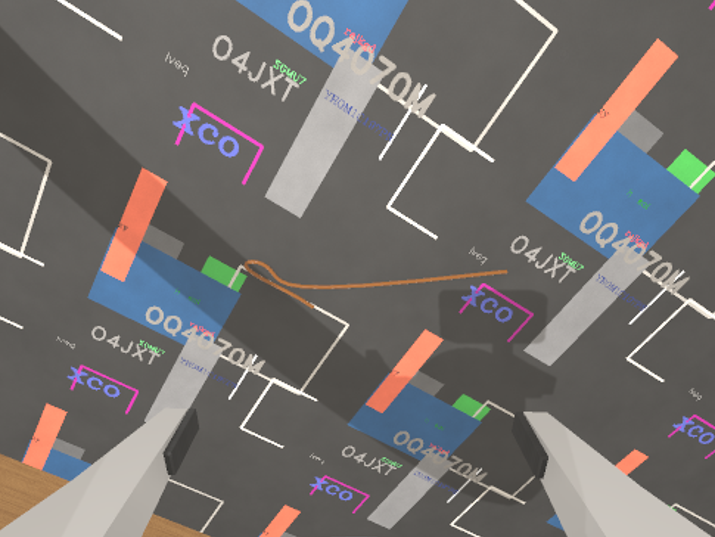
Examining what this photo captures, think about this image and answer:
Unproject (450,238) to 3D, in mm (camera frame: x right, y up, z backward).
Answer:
(70, 23, -289)

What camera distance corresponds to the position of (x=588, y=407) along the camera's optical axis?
0.35 metres

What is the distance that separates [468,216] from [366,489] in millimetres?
291

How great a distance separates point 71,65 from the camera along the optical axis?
0.24 meters

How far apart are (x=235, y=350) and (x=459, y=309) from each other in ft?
0.63

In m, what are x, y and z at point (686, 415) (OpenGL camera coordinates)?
(0.301, -0.134, -0.352)

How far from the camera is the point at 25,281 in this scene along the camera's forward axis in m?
0.30

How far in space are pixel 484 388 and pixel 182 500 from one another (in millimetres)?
327

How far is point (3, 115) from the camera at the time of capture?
0.26m

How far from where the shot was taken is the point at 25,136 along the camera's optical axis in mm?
260

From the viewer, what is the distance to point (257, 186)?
27.4cm

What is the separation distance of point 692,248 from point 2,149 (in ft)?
1.67

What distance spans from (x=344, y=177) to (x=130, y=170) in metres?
0.15

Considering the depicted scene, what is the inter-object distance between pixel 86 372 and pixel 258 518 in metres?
0.23

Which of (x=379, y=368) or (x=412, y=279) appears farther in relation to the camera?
(x=379, y=368)

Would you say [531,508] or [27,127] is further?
[531,508]

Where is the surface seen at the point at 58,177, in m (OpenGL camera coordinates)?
(-0.215, 0.065, -0.270)

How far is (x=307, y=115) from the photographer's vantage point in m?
0.26

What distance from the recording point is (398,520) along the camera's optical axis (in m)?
0.40

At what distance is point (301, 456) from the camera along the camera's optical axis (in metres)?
0.37
